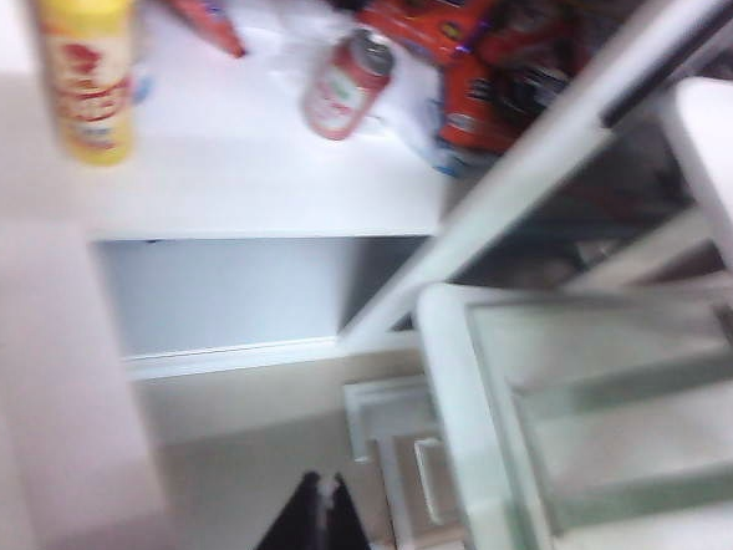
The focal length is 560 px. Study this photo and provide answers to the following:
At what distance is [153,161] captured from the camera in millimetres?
555

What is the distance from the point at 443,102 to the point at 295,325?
0.463 metres

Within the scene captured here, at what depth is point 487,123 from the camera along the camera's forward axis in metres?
0.654

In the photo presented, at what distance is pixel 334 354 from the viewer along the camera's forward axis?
1040 millimetres

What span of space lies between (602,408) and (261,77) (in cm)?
55.9

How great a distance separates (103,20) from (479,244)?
1.459ft

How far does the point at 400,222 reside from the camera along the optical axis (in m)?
0.627

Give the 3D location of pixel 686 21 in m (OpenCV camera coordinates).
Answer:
(0.210, -0.167, 0.367)

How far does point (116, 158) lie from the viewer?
53.1 cm

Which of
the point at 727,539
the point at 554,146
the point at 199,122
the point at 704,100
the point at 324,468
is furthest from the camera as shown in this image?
the point at 324,468

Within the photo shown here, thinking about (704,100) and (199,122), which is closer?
(704,100)

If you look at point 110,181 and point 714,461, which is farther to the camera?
point 714,461

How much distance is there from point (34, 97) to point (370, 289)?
757 millimetres

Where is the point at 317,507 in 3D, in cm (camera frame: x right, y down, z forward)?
(-0.8, 3.6, 9.0)

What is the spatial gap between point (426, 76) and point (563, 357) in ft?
1.329

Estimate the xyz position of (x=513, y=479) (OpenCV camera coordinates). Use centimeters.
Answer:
(16.9, 23.5, 65.1)

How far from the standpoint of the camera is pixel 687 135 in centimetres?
38.5

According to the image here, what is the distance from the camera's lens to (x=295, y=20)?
66.3 centimetres

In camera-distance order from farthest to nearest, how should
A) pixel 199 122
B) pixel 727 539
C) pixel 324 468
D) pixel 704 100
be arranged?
pixel 324 468 > pixel 727 539 > pixel 199 122 > pixel 704 100

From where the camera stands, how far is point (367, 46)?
54.5 centimetres

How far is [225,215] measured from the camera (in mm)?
559

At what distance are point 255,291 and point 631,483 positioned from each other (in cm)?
61.8

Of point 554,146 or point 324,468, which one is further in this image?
point 324,468
